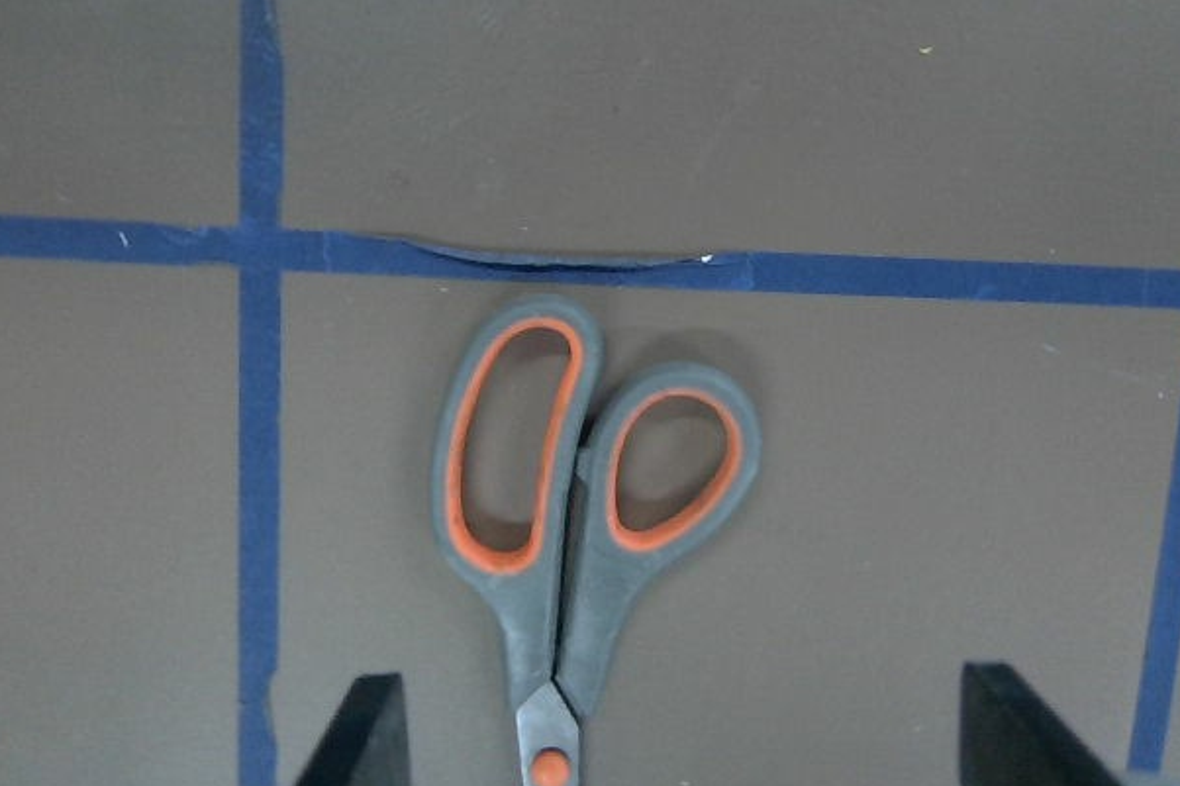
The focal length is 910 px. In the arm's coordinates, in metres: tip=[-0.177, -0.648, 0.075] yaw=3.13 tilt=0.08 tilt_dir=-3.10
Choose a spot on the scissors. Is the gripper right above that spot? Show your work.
Scissors: at (559, 616)
Where the gripper would land: (638, 569)
Offset right in the picture ≈ -0.020 m
Offset up in the picture ≈ -0.013 m
Picture right, in the arm's axes = (cos(yaw), sin(yaw)) = (cos(3.13), sin(3.13)) = (-1.000, 0.012)
Picture up, in the arm's axes = (-sin(yaw), cos(yaw)) = (-0.012, -1.000)
Move = offset right × picture right + offset up × picture up = -0.020 × (-1.000, 0.012) + (-0.013) × (-0.012, -1.000) = (0.020, 0.013) m
Target = tip + move = (-0.177, -0.648) + (0.020, 0.013) = (-0.157, -0.635) m
Distance to move = √(0.020² + 0.013²) = 0.024 m
Lined up (within 0.02 m)? 0.024 ≥ 0.02, so no
